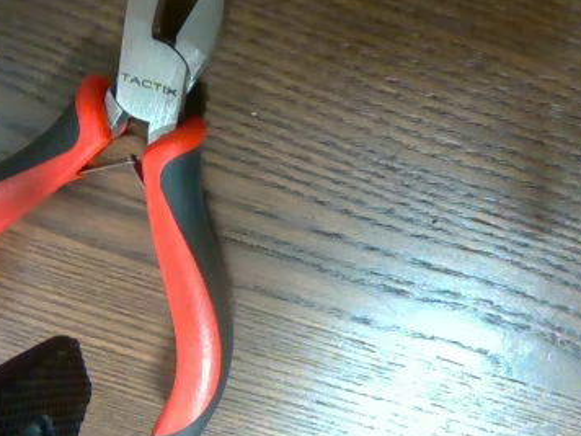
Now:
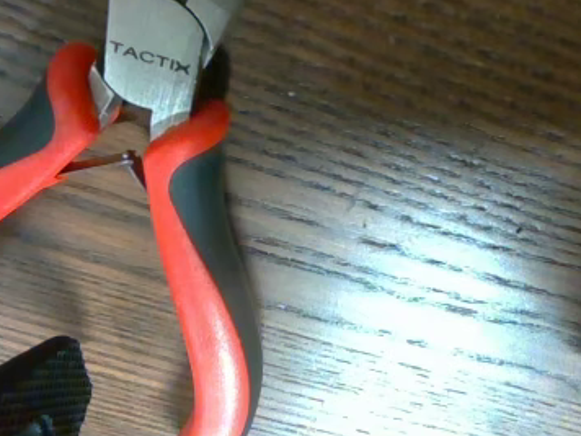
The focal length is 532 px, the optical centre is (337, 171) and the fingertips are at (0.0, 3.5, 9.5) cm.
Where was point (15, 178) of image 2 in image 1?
[42, 177]
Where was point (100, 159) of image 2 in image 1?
[110, 162]
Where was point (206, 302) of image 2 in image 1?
[188, 285]
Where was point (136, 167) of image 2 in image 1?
[137, 167]
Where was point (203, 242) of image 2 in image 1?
[187, 231]
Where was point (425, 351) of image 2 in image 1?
[368, 327]
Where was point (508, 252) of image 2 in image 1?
[427, 240]
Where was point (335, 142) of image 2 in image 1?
[288, 150]
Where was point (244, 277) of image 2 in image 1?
[219, 262]
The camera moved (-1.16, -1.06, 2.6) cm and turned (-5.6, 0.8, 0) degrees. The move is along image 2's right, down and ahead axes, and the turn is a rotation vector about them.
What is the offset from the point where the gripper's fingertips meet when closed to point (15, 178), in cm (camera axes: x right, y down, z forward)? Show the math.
In image 1: (42, 177)
Lens distortion: small
Corrected for the turn = (42, 177) rotated by (5.6, -0.8, 0) degrees = (31, 125)
Disparity in y = 125 - 178 = -53 px
Pixels from centre = 125 - 171 = -46 px
Depth = (focal length × move down - pixels from centre × move ahead) / disparity = (532 × (-1.06) - (-46) × 2.6) / (-53) = (-563.92 - (-119.6)) / (-53) = -444.32 / (-53) = 8.4 cm
Right of the camera = (x - centre x) × depth / focal length = (15 - 337) × 8.4 / 532 = -5.1 cm
Down from the camera = (y - centre y) × depth / focal length = (178 - 171) × 8.4 / 532 = 0.1 cm
Offset = (right, down, depth) - fingertips = (-5.1, 0.1, 8.4) - (0.0, 3.5, 9.5) = (-5.1, -3.4, -1.1) cm
Between the fingers? no
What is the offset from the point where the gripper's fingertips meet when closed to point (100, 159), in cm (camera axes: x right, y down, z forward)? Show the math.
In image 1: (110, 162)
Lens distortion: small
Corrected for the turn = (110, 162) rotated by (5.6, -0.8, 0) degrees = (100, 110)
Disparity in y = 110 - 159 = -49 px
Pixels from centre = 110 - 171 = -61 px
Depth = (focal length × move down - pixels from centre × move ahead) / disparity = (532 × (-1.06) - (-61) × 2.6) / (-49) = (-563.92 - (-158.6)) / (-49) = -405.32 / (-49) = 8.3 cm
Right of the camera = (x - centre x) × depth / focal length = (100 - 337) × 8.3 / 532 = -3.7 cm
Down from the camera = (y - centre y) × depth / focal length = (159 - 171) × 8.3 / 532 = -0.2 cm
Offset = (right, down, depth) - fingertips = (-3.7, -0.2, 8.3) - (0.0, 3.5, 9.5) = (-3.7, -3.7, -1.2) cm
Between the fingers? no
